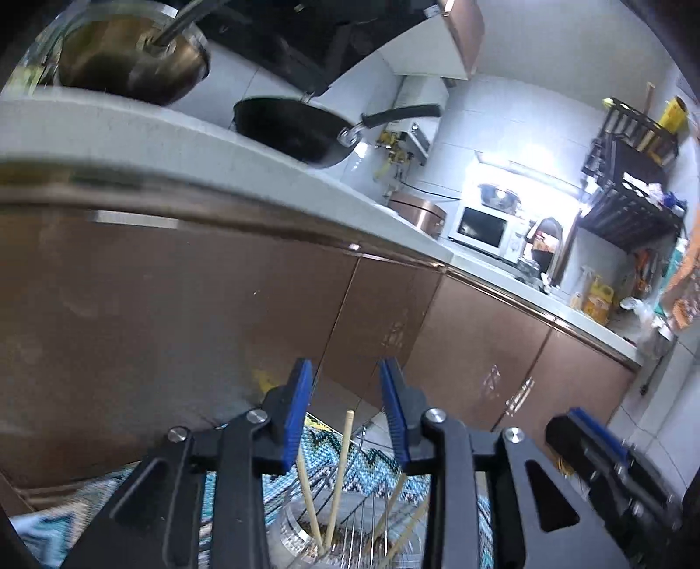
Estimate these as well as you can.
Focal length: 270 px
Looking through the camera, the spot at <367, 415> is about 95 centimeters away.
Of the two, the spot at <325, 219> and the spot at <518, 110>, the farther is the spot at <518, 110>.
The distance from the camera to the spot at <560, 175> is 106 centimeters.
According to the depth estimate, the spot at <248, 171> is 21 centimeters from the camera.
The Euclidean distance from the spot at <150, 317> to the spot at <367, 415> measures 91 centimeters.
